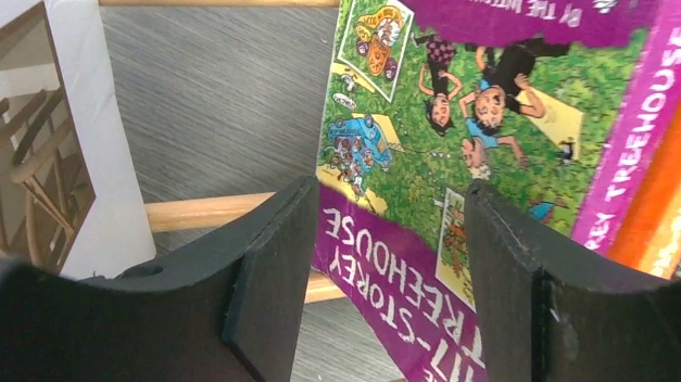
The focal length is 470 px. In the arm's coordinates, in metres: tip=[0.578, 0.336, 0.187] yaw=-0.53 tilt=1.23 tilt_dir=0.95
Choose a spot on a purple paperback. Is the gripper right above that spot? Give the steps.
Purple paperback: pixel (454, 80)
Spot straight below the gripper: (349, 220)
Gap right in the picture ≈ 0.018 m
Gap up in the picture ≈ 0.031 m
Picture right, in the arm's axes = (cos(yaw), sin(yaw)) = (cos(-0.53), sin(-0.53)) = (0.863, -0.506)
Picture up, in the arm's axes = (-sin(yaw), cos(yaw)) = (0.506, 0.863)
Move = gap right * picture right + gap up * picture up = 0.018 * (0.863, -0.506) + 0.031 * (0.506, 0.863) = (0.031, 0.018) m
New position = tip + move = (0.578, 0.336) + (0.031, 0.018) = (0.609, 0.354) m
Distance to move = sqrt(0.031^2 + 0.018^2) = 0.036 m
Lined up (within 0.02 m)? 0.036 >= 0.02, so no
